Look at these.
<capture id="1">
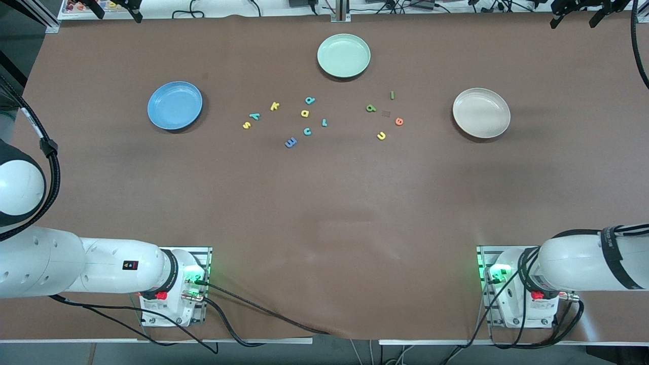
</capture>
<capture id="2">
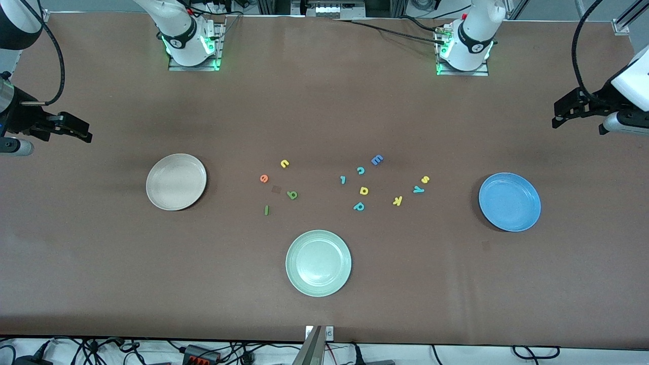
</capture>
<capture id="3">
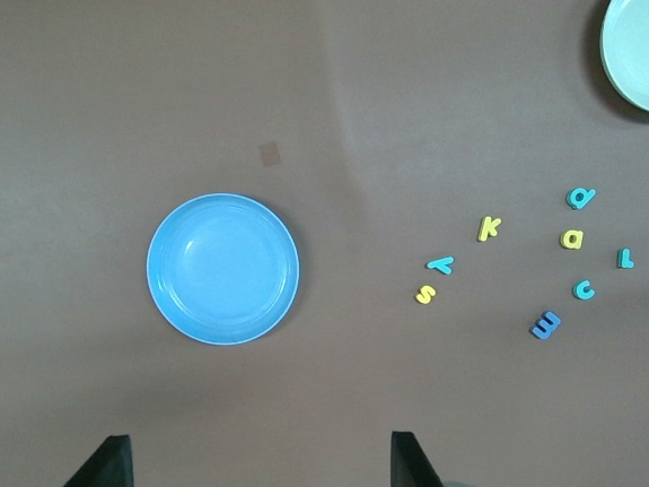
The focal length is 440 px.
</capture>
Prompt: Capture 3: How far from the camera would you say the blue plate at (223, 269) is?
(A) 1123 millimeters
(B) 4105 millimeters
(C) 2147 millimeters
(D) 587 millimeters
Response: D

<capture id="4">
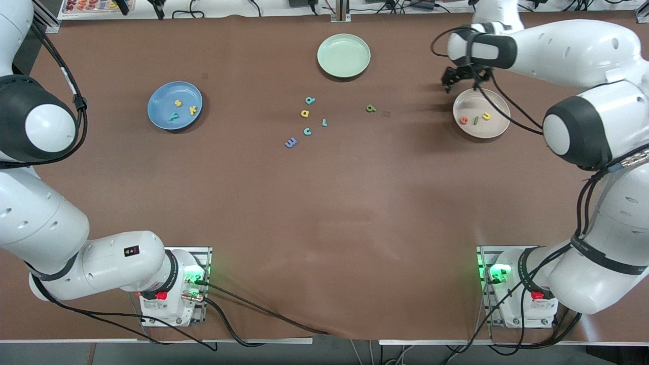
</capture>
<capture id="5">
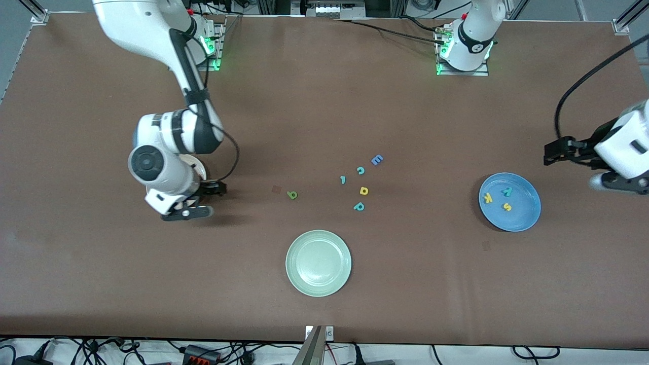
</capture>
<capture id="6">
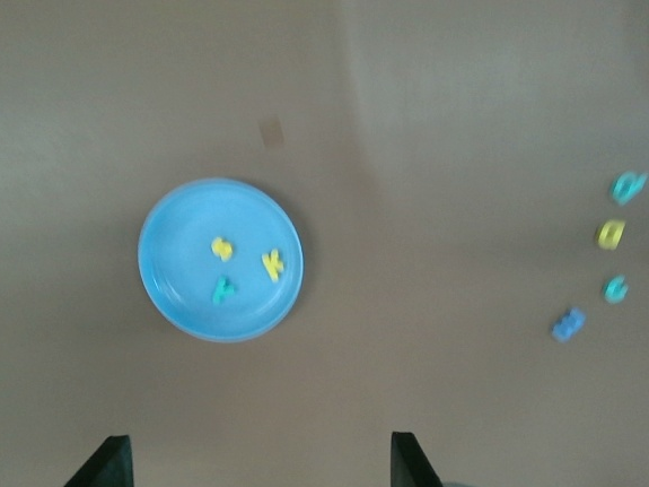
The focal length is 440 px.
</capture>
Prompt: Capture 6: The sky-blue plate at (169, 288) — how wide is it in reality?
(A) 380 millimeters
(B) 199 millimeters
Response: B

